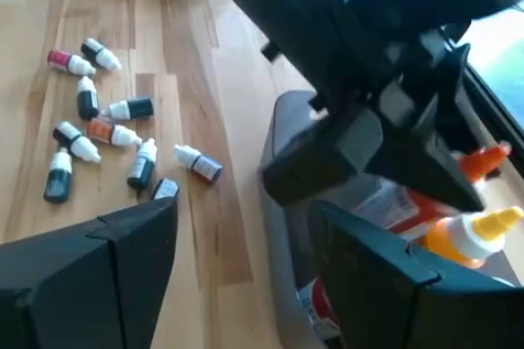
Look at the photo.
To land the fingertips on the orange-capped food coloring bottle at (465, 238), translate the gripper 14.0 cm right, 6.7 cm down and 8.4 cm forward.
The side-to-side move that centers the gripper on the white cap at (186, 152) is 3.5 cm left.
Looking through the camera, the white cap at (186, 152) is about 31.7 cm away.
